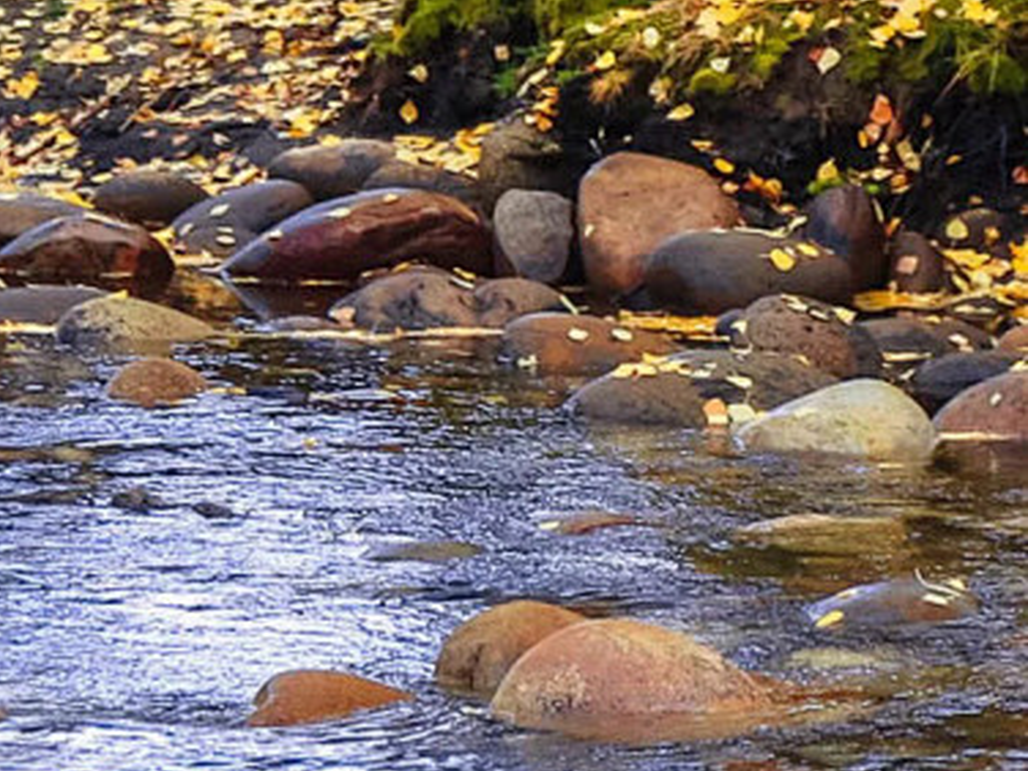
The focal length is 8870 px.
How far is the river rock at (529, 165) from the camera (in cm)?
1873.4
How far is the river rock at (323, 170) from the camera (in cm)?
1882.8
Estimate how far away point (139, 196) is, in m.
18.78
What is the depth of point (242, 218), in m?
18.33
